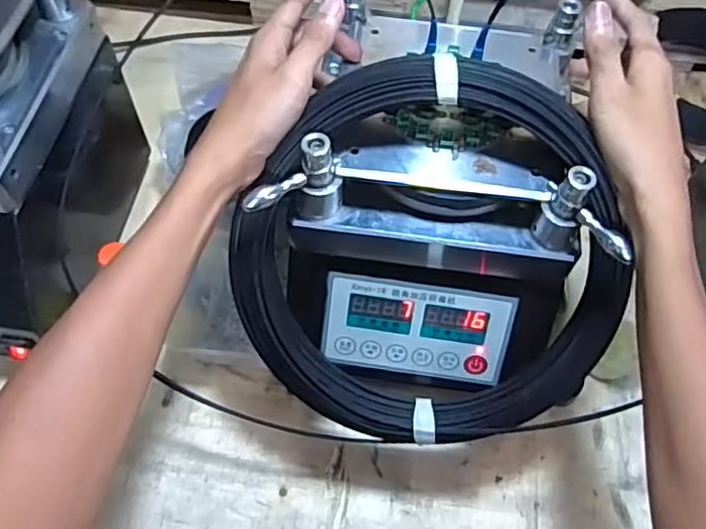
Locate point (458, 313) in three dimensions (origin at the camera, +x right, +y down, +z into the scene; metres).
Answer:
(0.086, 0.040, 0.498)

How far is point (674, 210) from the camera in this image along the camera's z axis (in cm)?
36.7

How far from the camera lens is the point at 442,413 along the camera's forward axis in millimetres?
496

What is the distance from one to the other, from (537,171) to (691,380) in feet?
0.558

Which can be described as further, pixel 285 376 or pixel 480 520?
pixel 480 520

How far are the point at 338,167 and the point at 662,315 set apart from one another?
0.749 ft

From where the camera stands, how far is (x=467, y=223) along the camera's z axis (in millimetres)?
456

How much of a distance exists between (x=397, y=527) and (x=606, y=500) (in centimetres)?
20.4

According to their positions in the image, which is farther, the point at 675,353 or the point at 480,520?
the point at 480,520

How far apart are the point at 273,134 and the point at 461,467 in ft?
1.236

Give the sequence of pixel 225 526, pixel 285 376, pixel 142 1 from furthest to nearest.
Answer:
pixel 142 1 → pixel 225 526 → pixel 285 376

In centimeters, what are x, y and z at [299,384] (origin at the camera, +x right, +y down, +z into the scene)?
(-4.2, 9.4, 48.0)

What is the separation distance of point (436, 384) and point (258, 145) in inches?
10.59

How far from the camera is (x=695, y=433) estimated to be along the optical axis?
1.117 feet

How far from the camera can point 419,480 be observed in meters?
0.588

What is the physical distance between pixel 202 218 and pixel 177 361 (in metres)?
0.293

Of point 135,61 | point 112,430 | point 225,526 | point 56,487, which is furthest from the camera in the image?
point 135,61

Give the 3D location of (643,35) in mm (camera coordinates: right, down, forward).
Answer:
(199, -157, 415)

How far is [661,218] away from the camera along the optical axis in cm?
36.9

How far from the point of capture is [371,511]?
1.886 ft

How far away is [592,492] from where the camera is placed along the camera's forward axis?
0.588 m

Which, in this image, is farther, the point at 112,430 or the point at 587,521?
the point at 587,521

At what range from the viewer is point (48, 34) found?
54.4 centimetres
